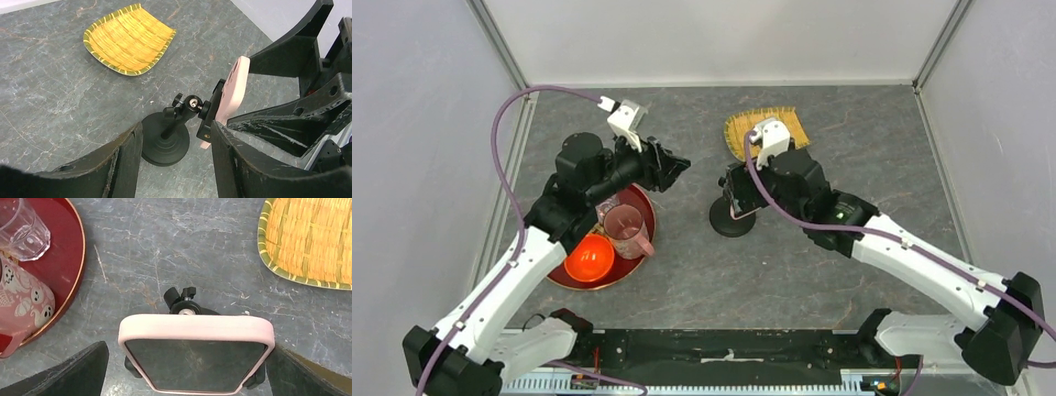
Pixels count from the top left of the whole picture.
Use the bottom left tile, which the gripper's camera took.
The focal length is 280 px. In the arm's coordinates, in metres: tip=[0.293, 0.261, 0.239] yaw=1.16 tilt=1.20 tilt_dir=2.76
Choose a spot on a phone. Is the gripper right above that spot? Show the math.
Phone: pixel (196, 354)
Spot straight below the gripper: (186, 348)
Offset right in the picture ≈ 0.006 m
Offset up in the picture ≈ -0.003 m
Picture right, in the arm's axes = (cos(yaw), sin(yaw)) = (cos(1.16), sin(1.16)) = (0.399, 0.917)
Picture up, in the arm's axes = (-sin(yaw), cos(yaw)) = (-0.917, 0.399)
Move = offset right * picture right + offset up * picture up = 0.006 * (0.399, 0.917) + (-0.003) * (-0.917, 0.399) = (0.005, 0.004) m
New position = tip + move = (0.293, 0.261) + (0.005, 0.004) = (0.298, 0.265) m
Distance to move = sqrt(0.005^2 + 0.004^2) = 0.006 m
Lined up (within 0.02 m)? 0.006 < 0.02, so yes
